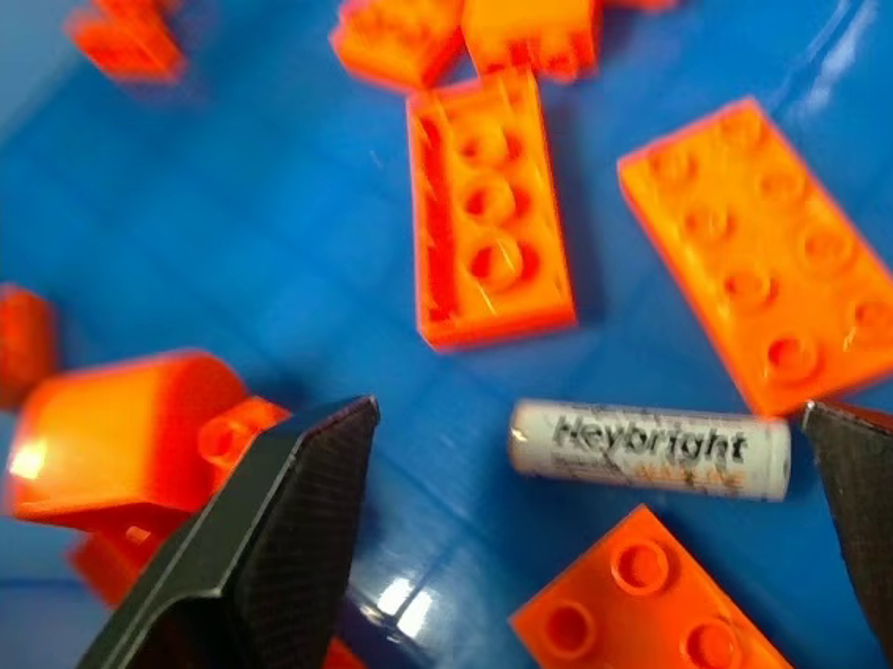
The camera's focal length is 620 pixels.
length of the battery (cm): 5
